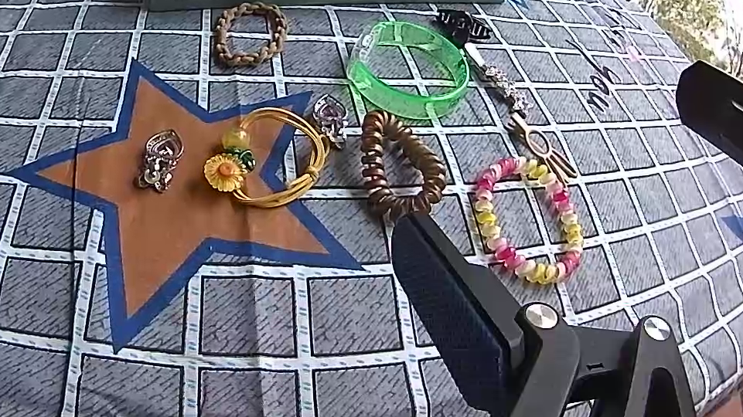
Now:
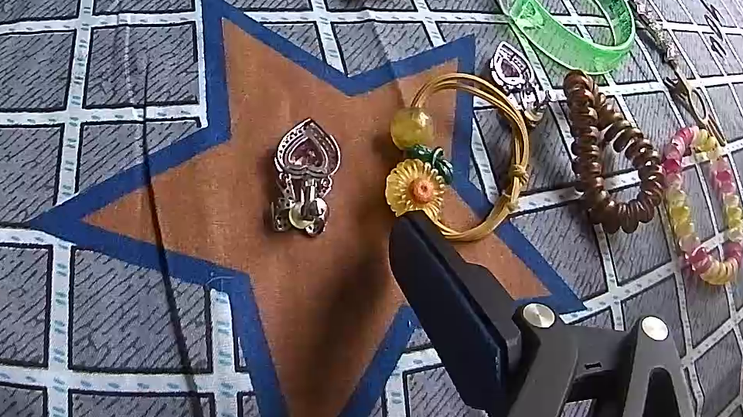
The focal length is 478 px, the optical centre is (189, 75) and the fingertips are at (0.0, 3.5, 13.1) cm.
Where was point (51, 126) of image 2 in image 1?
[29, 126]
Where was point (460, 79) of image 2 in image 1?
[276, 112]
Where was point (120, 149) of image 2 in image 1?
[64, 140]
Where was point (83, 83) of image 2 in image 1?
[52, 106]
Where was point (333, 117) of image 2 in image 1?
[190, 132]
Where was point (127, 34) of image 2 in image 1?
[82, 81]
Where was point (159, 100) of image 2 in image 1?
[92, 117]
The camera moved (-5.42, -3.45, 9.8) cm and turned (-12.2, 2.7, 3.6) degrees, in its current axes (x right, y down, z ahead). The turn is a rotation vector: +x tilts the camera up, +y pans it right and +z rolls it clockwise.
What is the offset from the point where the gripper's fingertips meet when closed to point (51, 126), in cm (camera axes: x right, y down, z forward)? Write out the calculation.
Match in image 1: (29, 126)
Lens distortion: small
With the camera's turn undone = (29, 126) rotated by (12.2, -2.7, -3.6) degrees = (4, 35)
Disparity in y = 35 - 126 = -91 px
Pixels from centre = 35 - 75 = -40 px
Depth = (focal length * move down - pixels from centre * move ahead) / disparity = (478 * (-3.45) - (-40) * 9.8) / (-91) = (-1649.1 - (-392)) / (-91) = -1257.1 / (-91) = 13.8 cm
Right of the camera = (x - centre x) * depth / focal length = (51 - 189) * 13.8 / 478 = -4.0 cm
Down from the camera = (y - centre y) * depth / focal length = (126 - 75) * 13.8 / 478 = 1.5 cm
Offset = (right, down, depth) - fingertips = (-4.0, 1.5, 13.8) - (0.0, 3.5, 13.1) = (-4.0, -2.0, 0.7) cm
Would the fingertips close on that exact spot? maybe
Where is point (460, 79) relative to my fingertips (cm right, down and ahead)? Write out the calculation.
Match in image 1: (276, 112)
Lens distortion: too large to triangulate
Depth by eye ≈ 13.9 cm
Right of the camera ≈ 8.9 cm
Down from the camera ≈ 0.1 cm
Offset = (right, down, depth) - fingertips = (8.9, 0.1, 13.9) - (0.0, 3.5, 13.1) = (8.9, -3.4, 0.8) cm
Would the fingertips close on that exact spot? no
